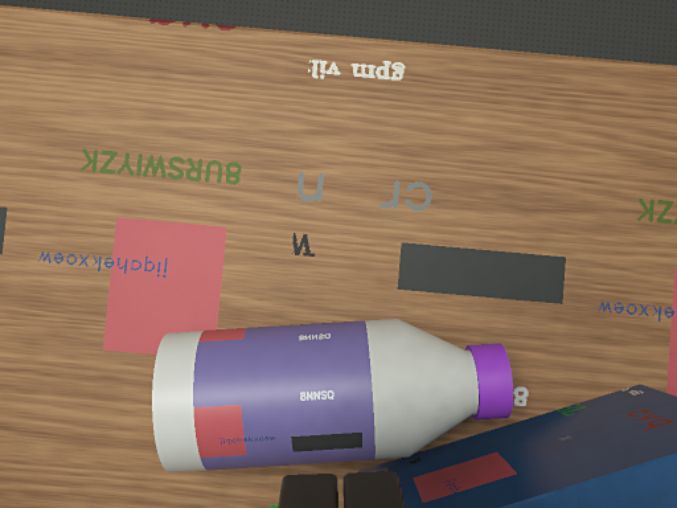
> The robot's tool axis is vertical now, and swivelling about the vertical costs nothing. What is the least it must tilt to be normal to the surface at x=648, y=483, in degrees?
0
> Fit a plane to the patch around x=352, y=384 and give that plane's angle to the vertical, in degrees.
77
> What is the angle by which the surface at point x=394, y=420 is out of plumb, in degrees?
74
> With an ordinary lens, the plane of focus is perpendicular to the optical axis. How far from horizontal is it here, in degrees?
2
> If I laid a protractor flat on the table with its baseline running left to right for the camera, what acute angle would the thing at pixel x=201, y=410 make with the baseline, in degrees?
4
